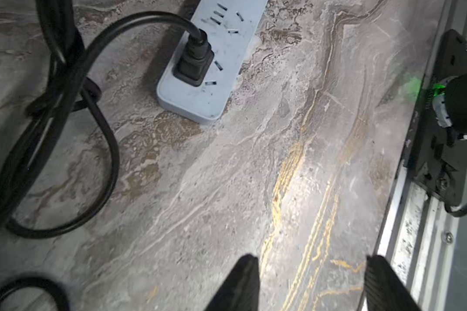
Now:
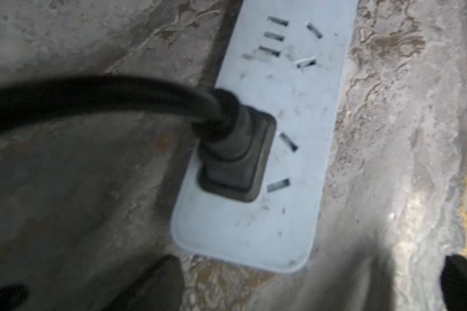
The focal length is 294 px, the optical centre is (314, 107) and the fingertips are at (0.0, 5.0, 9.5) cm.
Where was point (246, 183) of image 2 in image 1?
[197, 76]
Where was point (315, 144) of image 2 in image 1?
[231, 69]
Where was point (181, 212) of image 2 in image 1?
[162, 83]
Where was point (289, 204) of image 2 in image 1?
[214, 92]
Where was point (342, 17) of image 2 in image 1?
[255, 13]
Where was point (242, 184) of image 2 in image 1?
[195, 76]
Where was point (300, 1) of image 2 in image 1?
[235, 0]
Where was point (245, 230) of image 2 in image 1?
[192, 98]
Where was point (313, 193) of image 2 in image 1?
[226, 92]
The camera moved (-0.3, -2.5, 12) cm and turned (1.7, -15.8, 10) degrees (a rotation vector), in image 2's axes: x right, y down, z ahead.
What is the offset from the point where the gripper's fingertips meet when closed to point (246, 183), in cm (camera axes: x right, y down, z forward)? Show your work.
Match in image 1: (197, 76)
Lens distortion: small, but non-square pixels can throw off triangulation
Estimated depth ≈ 9.2 cm
Right of the camera ≈ -2.1 cm
Down from the camera ≈ 2.2 cm
Offset = (right, down, depth) - fingertips = (-2.1, 2.2, 9.2) - (0.0, 5.0, 9.5) = (-2.1, -2.8, -0.3) cm
Would the fingertips close on that exact spot? no
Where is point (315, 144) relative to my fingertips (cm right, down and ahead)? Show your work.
Match in image 1: (231, 69)
Lens distortion: small, but non-square pixels can throw off triangulation
Estimated depth ≈ 10.3 cm
Right of the camera = (x - centre x) × depth / focal length = (315 - 314) × 10.3 / 294 = 0.0 cm
Down from the camera = (y - centre y) × depth / focal length = (144 - 107) × 10.3 / 294 = 1.3 cm
Offset = (right, down, depth) - fingertips = (0.0, 1.3, 10.3) - (0.0, 5.0, 9.5) = (0.0, -3.7, 0.8) cm
Would the fingertips close on that exact spot? no
